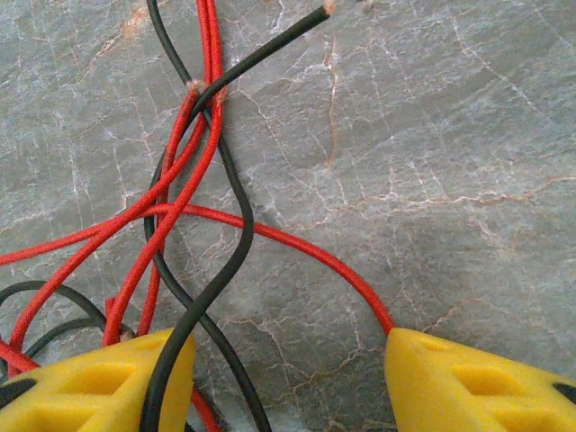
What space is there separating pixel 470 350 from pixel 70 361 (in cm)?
8.5

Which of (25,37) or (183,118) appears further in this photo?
(25,37)

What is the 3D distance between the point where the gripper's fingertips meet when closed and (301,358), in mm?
13

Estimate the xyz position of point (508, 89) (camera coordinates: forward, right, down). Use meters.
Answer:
(0.097, 0.060, -0.034)

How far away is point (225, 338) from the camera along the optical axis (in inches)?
4.26

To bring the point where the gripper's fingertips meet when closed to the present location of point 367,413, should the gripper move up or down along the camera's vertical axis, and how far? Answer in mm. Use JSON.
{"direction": "down", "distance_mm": 20}

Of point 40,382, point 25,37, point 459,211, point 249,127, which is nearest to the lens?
point 40,382

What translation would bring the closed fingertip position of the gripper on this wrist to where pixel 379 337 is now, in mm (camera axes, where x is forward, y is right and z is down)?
(5, 24, -1)

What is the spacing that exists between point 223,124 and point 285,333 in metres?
0.07

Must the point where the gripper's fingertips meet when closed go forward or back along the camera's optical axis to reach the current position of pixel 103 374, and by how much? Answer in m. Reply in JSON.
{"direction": "back", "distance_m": 0.022}

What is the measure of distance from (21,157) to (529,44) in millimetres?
191

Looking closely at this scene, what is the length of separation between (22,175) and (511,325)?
18.5cm

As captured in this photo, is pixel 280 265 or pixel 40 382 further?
pixel 280 265

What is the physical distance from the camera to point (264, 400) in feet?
0.34

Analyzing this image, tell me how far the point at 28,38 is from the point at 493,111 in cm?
19.3

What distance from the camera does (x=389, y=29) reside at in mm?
110

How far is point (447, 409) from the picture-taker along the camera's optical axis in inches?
2.38

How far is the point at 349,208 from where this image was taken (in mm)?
105

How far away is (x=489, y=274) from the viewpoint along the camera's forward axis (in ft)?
0.30

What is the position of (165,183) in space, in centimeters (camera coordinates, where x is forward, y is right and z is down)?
(11.8, -4.2, -1.0)

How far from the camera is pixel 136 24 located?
5.53 inches

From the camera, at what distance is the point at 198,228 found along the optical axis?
119 mm

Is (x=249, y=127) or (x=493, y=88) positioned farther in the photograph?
(x=249, y=127)

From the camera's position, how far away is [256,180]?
0.378 ft

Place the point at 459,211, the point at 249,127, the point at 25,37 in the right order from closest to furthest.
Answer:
the point at 459,211
the point at 249,127
the point at 25,37

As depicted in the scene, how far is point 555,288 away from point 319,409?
0.07 m

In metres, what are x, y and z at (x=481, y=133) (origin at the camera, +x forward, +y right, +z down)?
(0.097, 0.053, -0.022)
